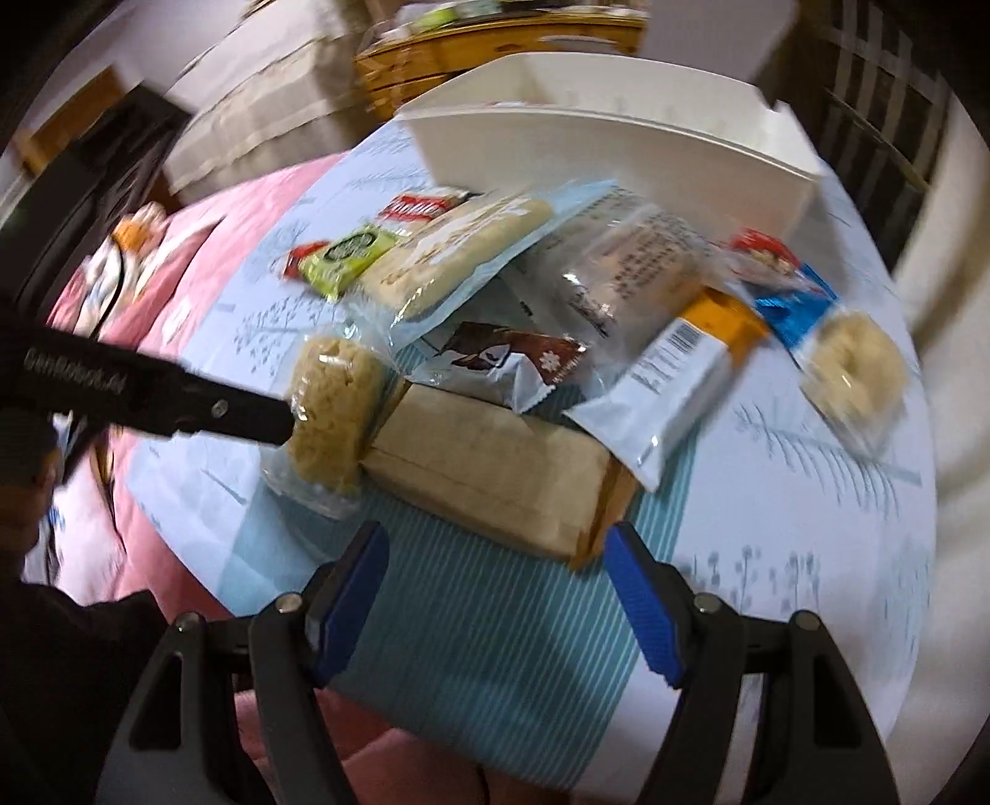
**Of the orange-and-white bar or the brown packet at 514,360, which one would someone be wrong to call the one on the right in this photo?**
the brown packet

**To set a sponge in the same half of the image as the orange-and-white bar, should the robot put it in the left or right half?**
right

